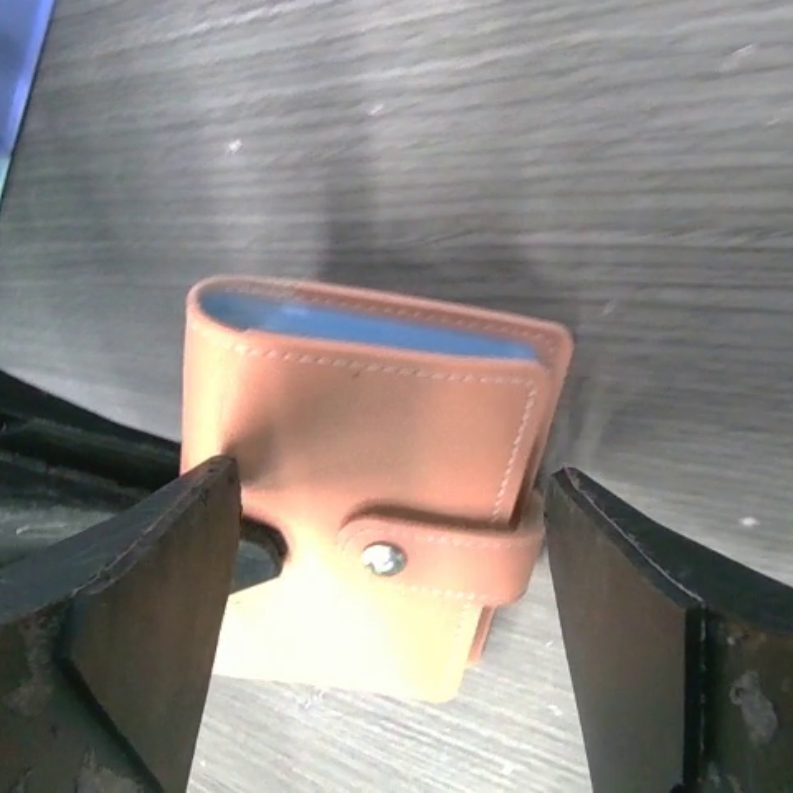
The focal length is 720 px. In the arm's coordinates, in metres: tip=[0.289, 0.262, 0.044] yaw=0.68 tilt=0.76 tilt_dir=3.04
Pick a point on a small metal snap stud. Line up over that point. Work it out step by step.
Small metal snap stud: at (384, 557)
Going straight down, the gripper lands at: (390, 479)
Gap right in the picture ≈ 0.000 m
Gap up in the picture ≈ -0.018 m
Picture right, in the arm's axes = (cos(yaw), sin(yaw)) = (cos(0.68), sin(0.68)) = (0.778, 0.629)
Picture up, in the arm's axes = (-sin(yaw), cos(yaw)) = (-0.629, 0.778)
Move = gap right × picture right + gap up × picture up = 0.000 × (0.778, 0.629) + (-0.018) × (-0.629, 0.778) = (0.011, -0.014) m
Goal = tip + move = (0.289, 0.262) + (0.011, -0.014) = (0.300, 0.248) m
Length of the move = √(0.011² + (-0.014)²) = 0.018 m
Lined up before the move (within 0.02 m)? 0.018 < 0.02, so yes
